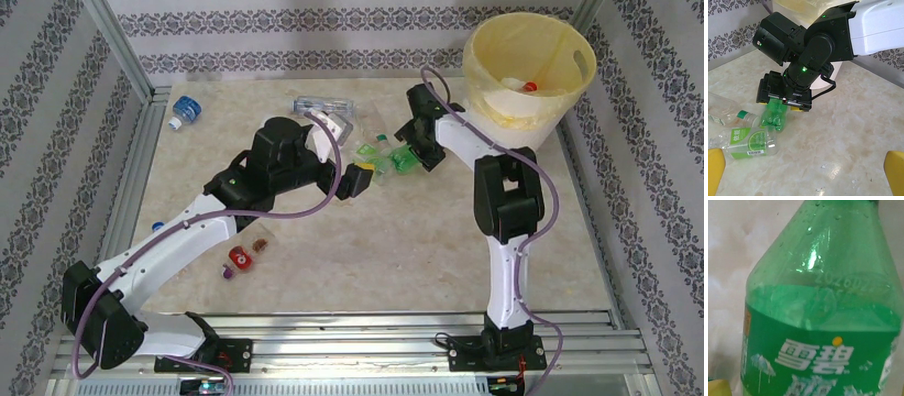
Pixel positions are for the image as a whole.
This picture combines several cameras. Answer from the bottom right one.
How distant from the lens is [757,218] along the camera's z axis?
13.0 centimetres

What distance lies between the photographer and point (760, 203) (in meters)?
0.128

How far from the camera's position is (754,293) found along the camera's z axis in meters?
0.074

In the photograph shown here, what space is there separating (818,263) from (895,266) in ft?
0.183

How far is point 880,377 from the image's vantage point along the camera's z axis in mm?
72

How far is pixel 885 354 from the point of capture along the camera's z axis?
0.070 meters

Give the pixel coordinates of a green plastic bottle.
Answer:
(821, 355)

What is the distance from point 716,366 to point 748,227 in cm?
9.9

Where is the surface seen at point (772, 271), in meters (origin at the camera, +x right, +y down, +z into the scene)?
(-0.011, -0.009, 0.074)

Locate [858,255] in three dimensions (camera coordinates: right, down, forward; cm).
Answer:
(1.6, -1.3, 7.0)

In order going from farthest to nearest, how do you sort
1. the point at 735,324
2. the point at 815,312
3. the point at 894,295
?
the point at 735,324
the point at 894,295
the point at 815,312

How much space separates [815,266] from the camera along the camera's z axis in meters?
0.069

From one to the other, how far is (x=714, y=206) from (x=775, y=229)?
4.4cm

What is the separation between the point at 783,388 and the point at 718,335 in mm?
102

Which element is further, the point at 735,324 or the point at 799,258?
the point at 735,324

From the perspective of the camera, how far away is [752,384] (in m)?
0.076

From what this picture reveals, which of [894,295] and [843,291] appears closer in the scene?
[843,291]

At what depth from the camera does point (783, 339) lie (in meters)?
0.066
